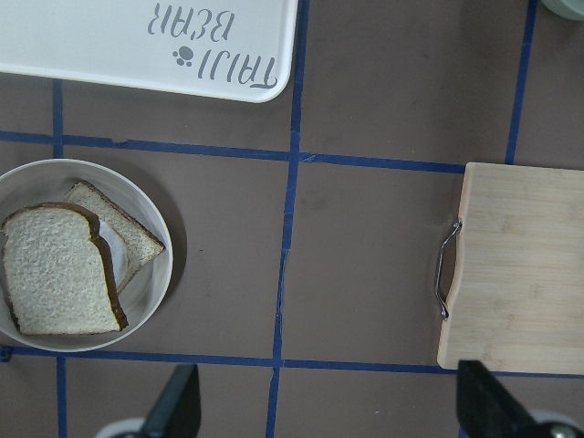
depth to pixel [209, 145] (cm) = 44.6
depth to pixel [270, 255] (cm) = 47.0
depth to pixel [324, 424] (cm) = 51.1
